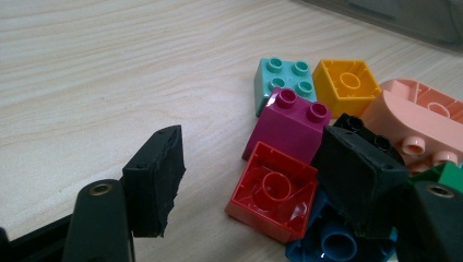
**As the image shows it, is the pink brick near (419,117) left or right of the red brick near (273,191)?**
right

**With the magenta brick near (286,128) as the goal, is the required motion of the pink brick near (419,117) to the left or to the right in the image?**
left

**In this photo, with respect to the yellow brick near (346,82), does the pink brick near (419,117) appear left or right?**
right

**Which way across the photo must the pink brick near (419,117) be dragged so that it reaches the blue brick near (333,242)? Answer right or left.**
left

